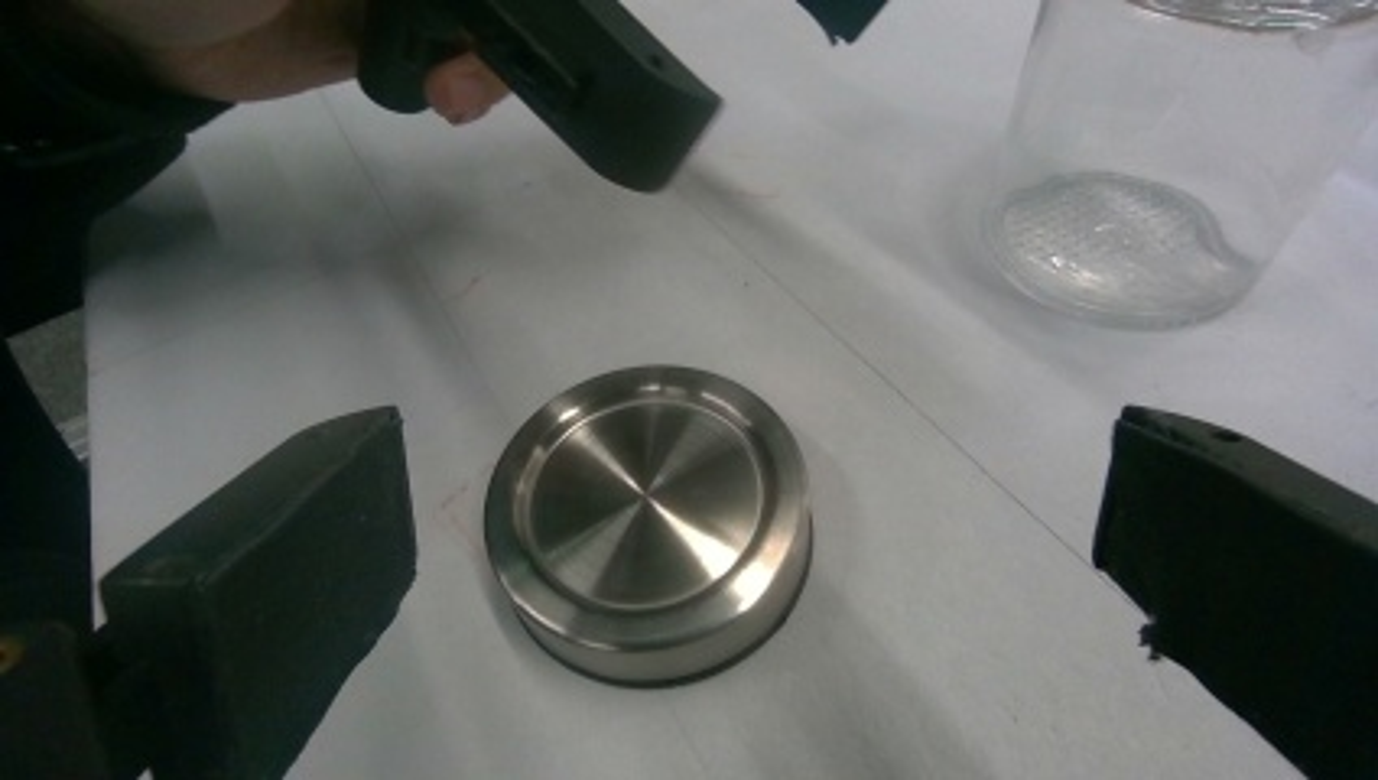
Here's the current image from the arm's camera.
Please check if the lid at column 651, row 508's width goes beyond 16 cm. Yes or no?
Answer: No
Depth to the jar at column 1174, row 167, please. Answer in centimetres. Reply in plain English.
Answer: From where the picture was taken, the jar at column 1174, row 167 is about 17.4 cm away.
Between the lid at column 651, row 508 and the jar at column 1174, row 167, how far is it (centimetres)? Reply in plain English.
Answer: The real-world distance between the jar at column 1174, row 167 and the lid at column 651, row 508 is approximately 15.3 cm.
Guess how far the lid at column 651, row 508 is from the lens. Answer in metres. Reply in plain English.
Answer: The lid at column 651, row 508 has a depth from the camera of 0.153 m.
